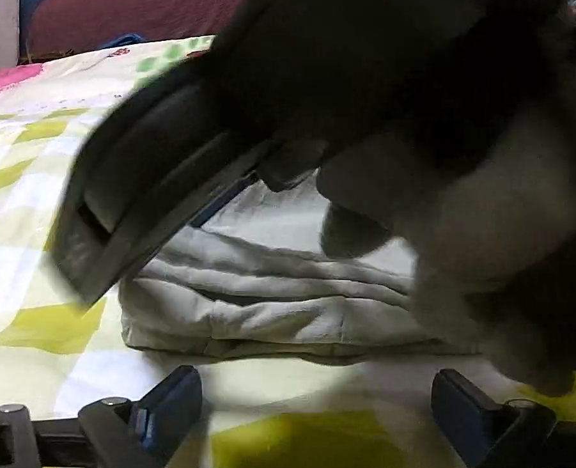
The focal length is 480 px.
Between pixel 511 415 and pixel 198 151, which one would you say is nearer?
pixel 198 151

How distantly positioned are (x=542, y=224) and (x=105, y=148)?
70 millimetres

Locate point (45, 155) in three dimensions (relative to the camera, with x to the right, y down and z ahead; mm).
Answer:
(-233, -78, 411)

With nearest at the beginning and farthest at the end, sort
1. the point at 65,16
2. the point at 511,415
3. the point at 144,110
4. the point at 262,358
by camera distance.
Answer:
the point at 144,110
the point at 511,415
the point at 262,358
the point at 65,16

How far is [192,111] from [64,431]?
2.81 inches

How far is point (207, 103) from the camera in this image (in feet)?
0.227

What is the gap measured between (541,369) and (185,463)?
0.107 meters

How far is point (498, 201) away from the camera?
0.224ft

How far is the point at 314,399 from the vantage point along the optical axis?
15.1cm

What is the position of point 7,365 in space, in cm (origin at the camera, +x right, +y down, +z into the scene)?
(-11.5, 5.1, 16.4)

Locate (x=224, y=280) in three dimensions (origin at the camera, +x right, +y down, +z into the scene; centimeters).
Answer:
(-2.4, 1.7, 17.6)

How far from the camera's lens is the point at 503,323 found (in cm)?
8.8

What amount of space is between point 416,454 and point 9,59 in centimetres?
239.9

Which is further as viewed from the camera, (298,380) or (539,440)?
(298,380)

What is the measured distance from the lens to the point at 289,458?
0.445 ft

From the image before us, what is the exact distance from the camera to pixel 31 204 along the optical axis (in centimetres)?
32.6

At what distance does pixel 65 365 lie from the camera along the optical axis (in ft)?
0.537

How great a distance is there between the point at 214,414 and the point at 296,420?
2.7cm

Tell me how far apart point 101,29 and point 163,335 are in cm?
218.3

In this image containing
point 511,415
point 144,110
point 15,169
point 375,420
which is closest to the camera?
point 144,110

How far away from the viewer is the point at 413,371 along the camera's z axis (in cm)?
16.1

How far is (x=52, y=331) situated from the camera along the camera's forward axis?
0.661 ft

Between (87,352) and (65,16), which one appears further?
(65,16)
